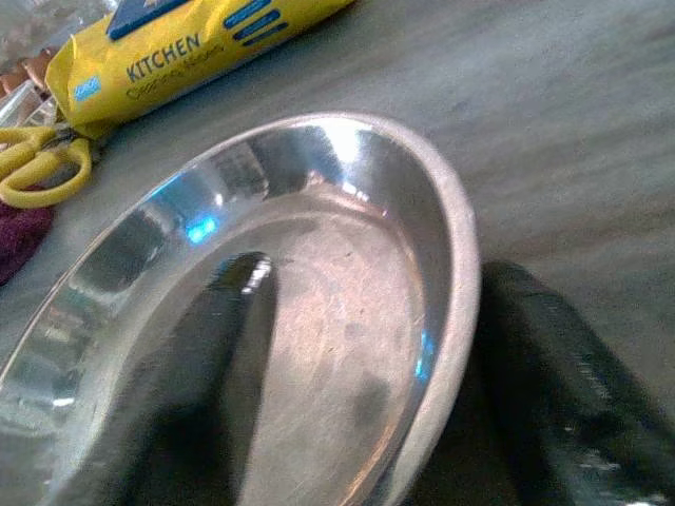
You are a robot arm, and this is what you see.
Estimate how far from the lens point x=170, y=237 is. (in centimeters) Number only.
19.7
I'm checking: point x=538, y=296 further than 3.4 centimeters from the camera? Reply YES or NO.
YES
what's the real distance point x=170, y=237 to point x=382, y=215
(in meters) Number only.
0.108
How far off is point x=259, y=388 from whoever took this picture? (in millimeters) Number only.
100
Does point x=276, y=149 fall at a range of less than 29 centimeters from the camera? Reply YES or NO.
YES
